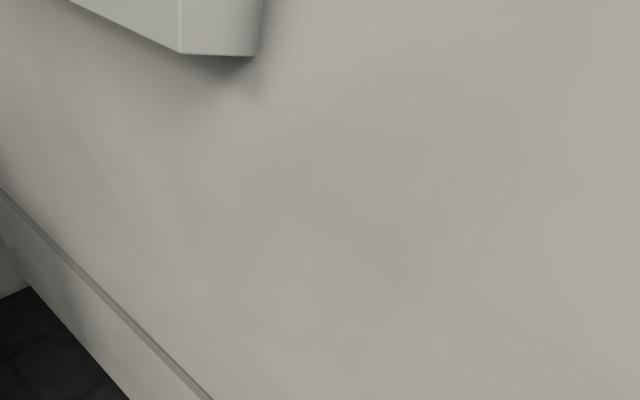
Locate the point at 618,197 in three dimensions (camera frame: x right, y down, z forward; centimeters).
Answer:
(15.7, -0.1, 15.4)

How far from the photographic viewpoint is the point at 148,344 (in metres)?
0.649

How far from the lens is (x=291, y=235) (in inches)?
11.53

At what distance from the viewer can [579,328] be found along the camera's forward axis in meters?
0.186

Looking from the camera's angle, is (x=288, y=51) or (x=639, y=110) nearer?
(x=639, y=110)

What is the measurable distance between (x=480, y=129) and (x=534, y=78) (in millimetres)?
35

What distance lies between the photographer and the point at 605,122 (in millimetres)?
146

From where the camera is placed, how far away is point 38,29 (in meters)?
0.408

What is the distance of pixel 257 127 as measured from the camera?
0.870 ft

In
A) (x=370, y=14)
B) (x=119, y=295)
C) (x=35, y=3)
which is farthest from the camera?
(x=119, y=295)

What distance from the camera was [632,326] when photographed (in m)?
0.171

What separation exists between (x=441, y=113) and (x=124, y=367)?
1100 mm

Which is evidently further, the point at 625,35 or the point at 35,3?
the point at 35,3

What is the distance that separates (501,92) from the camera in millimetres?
163

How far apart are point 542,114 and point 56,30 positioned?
0.550m

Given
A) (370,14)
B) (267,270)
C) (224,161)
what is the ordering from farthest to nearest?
(267,270), (224,161), (370,14)

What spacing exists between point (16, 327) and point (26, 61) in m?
1.443

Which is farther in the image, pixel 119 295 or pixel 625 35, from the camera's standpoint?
pixel 119 295

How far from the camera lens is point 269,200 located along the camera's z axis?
0.956 feet

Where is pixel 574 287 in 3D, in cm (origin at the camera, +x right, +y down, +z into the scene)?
(15.7, 5.4, 17.9)

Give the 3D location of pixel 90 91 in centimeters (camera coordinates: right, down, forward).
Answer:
(-31.2, -14.7, 39.6)

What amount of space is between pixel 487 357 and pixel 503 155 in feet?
0.527

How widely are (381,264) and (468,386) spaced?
0.127 meters
